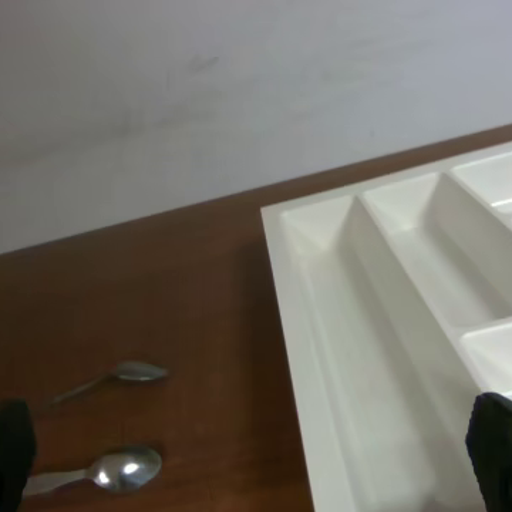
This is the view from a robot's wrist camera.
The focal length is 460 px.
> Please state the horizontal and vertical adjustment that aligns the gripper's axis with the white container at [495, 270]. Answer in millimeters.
Go 183 mm to the right and 91 mm down.
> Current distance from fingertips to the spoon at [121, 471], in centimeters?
approx 22.4 cm
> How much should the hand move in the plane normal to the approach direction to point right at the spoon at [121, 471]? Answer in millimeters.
The sideways and vertical offset from the gripper's axis to the spoon at [121, 471] is 81 mm to the left and 169 mm down.
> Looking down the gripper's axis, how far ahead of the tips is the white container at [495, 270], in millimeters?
Estimated 239 mm.
